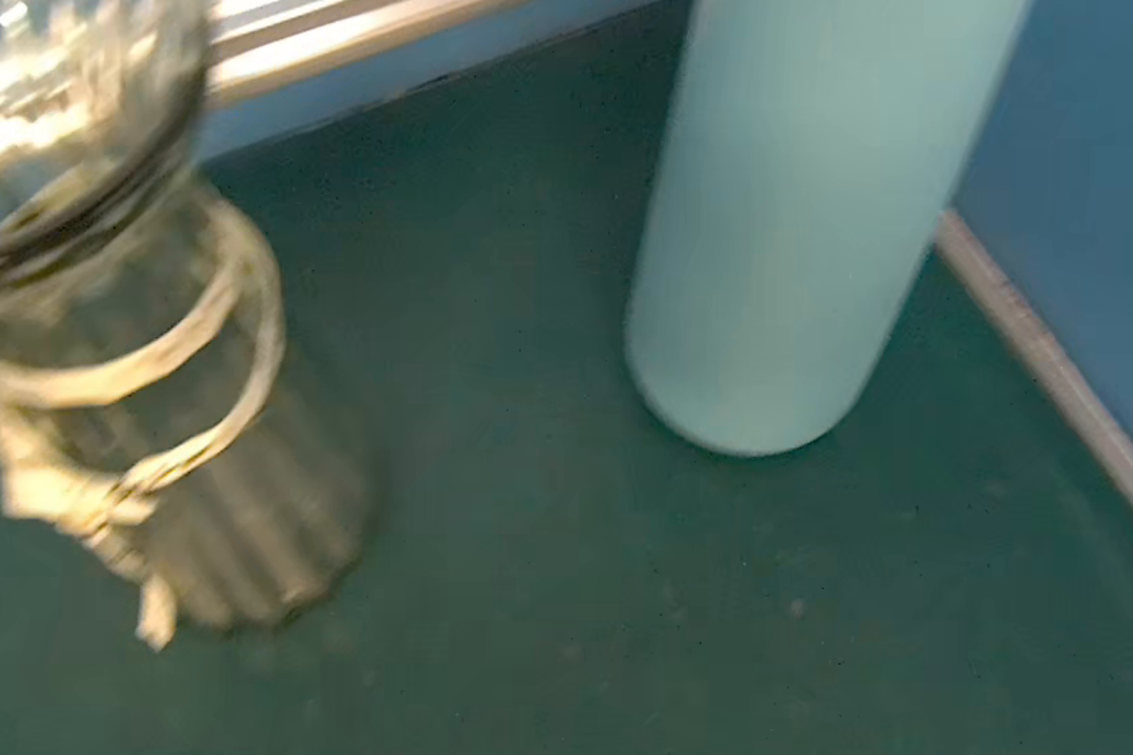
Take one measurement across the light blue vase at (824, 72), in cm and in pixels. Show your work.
True size ≈ 7.8 cm
Edge pixels: (693, 19), (976, 133)
Apparent size = √((976 − 693)² + (133 − 19)²) = 305 px
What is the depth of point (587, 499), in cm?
37.1
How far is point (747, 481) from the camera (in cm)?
37.5
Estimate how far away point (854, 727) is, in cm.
33.6
